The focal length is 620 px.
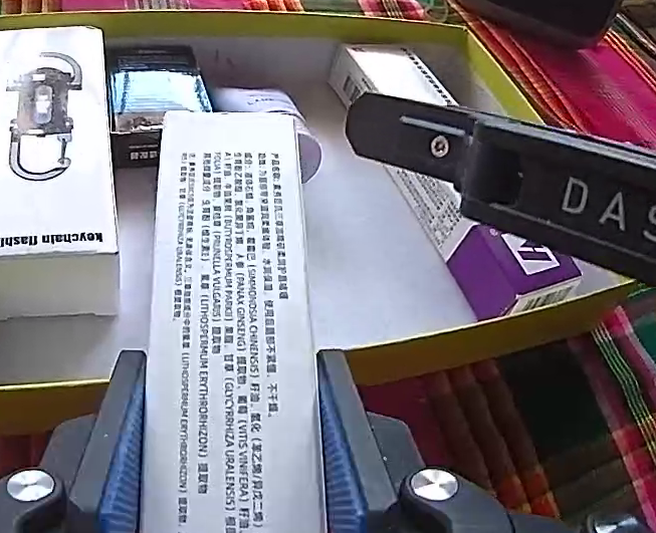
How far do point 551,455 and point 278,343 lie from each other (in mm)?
123

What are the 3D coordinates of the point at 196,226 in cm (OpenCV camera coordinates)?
(-2.7, -0.8, 12.4)

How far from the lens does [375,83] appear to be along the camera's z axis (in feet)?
0.783

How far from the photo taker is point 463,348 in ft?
0.594

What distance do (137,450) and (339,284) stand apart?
4.51 inches

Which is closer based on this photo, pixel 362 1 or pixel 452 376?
pixel 452 376

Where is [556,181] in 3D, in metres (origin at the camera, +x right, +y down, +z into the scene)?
(0.040, -0.014, 0.102)

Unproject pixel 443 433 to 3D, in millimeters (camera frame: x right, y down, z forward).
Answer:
(36, 51, 184)

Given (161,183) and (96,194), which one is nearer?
(161,183)

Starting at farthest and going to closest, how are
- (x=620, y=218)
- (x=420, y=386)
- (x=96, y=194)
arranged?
(x=420, y=386)
(x=96, y=194)
(x=620, y=218)

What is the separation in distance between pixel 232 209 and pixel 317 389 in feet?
0.138

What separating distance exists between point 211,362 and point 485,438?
111 mm

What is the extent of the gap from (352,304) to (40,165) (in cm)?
10.6

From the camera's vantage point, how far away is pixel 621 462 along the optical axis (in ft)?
0.639

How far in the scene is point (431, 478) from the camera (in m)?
0.085

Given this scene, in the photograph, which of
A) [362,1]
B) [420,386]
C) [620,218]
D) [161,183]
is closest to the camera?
[620,218]

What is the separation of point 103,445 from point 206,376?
2.6 cm

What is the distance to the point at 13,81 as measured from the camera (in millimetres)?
174

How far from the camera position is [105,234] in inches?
5.93

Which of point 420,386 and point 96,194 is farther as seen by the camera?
point 420,386

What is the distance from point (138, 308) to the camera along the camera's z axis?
0.577 feet

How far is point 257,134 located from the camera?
13.9 cm

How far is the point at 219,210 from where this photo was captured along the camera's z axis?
12.7 centimetres
